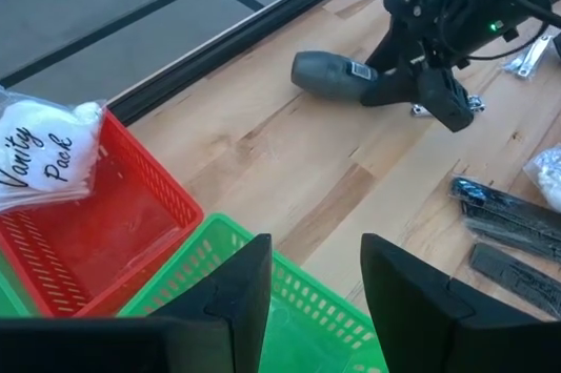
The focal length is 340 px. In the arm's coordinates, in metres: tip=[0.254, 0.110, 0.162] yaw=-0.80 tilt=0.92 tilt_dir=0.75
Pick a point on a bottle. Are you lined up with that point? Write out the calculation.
Bottle: pixel (332, 73)
Going straight down, the gripper lands at: (299, 337)
Error right in the image ≈ 0.037 m
Error up in the image ≈ 0.247 m
Image right, in the arm's axes = (cos(yaw), sin(yaw)) = (cos(-0.80), sin(-0.80)) = (0.697, -0.717)
Image up, in the arm's axes = (-sin(yaw), cos(yaw)) = (0.717, 0.697)
Move = error right * image right + error up * image up = 0.037 * (0.697, -0.717) + 0.247 * (0.717, 0.697) = (0.203, 0.146) m
Target = tip + move = (0.254, 0.110) + (0.203, 0.146) = (0.457, 0.256) m
Length of the move = sqrt(0.203^2 + 0.146^2) = 0.250 m
Lined up (within 0.02 m)? 0.250 >= 0.02, so no
